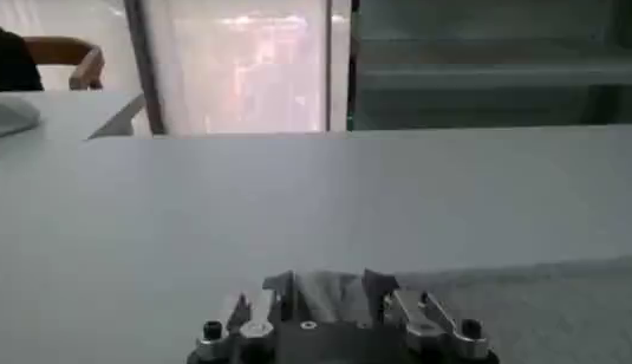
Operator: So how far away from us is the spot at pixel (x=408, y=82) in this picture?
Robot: ~945 mm
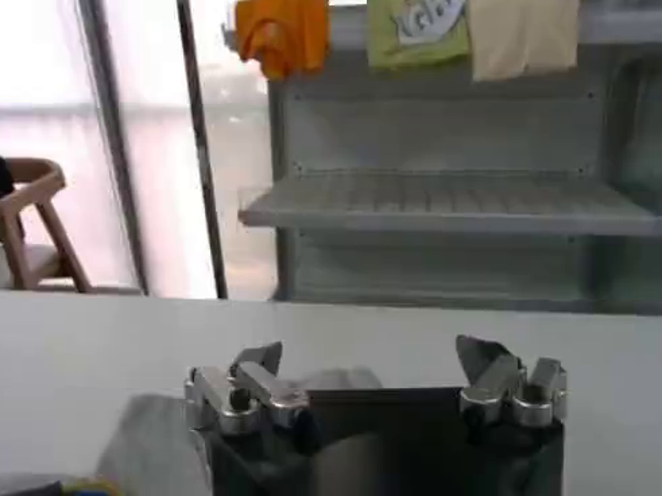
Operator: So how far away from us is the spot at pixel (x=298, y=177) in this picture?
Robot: ~1282 mm
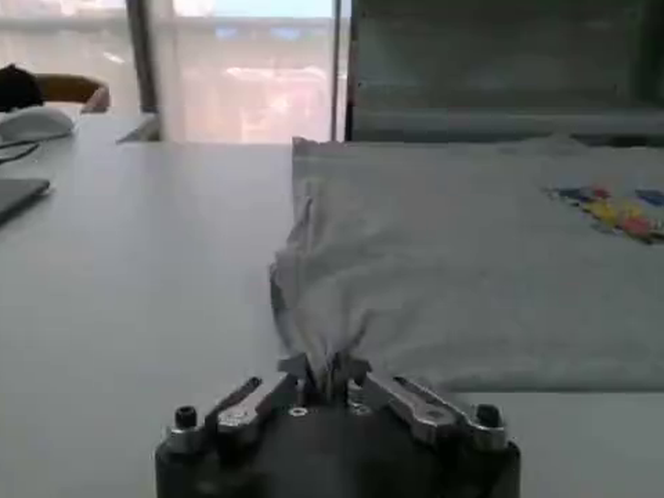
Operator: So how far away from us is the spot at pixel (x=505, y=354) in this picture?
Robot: ~243 mm
